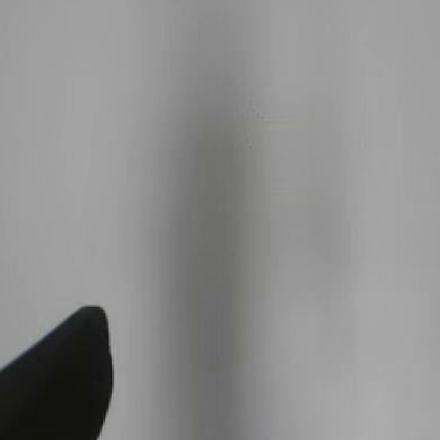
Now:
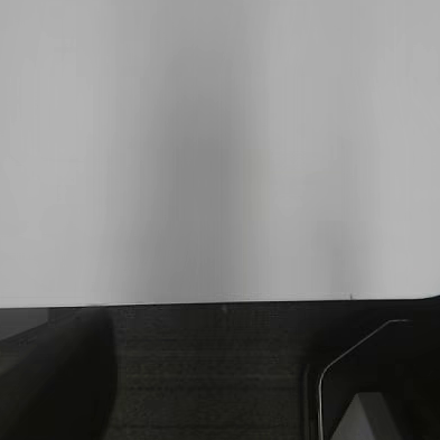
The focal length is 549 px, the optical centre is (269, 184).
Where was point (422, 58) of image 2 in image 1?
[434, 309]
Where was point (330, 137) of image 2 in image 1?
[358, 377]
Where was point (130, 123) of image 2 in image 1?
[191, 364]
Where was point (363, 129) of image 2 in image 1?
[386, 371]
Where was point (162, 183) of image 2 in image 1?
[219, 417]
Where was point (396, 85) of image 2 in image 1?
[413, 332]
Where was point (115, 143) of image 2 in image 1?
[179, 381]
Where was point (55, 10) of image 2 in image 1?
[129, 265]
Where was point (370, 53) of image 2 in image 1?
[389, 303]
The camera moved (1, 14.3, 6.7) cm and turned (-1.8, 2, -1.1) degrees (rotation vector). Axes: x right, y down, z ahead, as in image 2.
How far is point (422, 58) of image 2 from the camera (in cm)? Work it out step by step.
In image 1: (434, 309)
Lens distortion: small
Corrected for the turn = (434, 309) rotated by (1.8, -2, 1.1) degrees = (410, 293)
Shift in y = 293 - 58 = 235 px
Pixels from centre = 293 - 184 = 109 px
Depth = (focal length × move down - pixels from centre × move ahead) / shift = (549 × 14.3 - 109 × 6.7) / 235 = (7850.7 - 730.3) / 235 = 7120.4 / 235 = 30.3 cm
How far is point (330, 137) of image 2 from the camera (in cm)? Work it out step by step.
In image 1: (358, 377)
Lens distortion: small
Corrected for the turn = (358, 377) rotated by (1.8, -2, 1.1) degrees = (334, 358)
Shift in y = 358 - 137 = 221 px
Pixels from centre = 358 - 184 = 174 px
Depth = (focal length × move down - pixels from centre × move ahead) / shift = (549 × 14.3 - 174 × 6.7) / 221 = (7850.7 - 1165.8) / 221 = 6684.9 / 221 = 30.2 cm
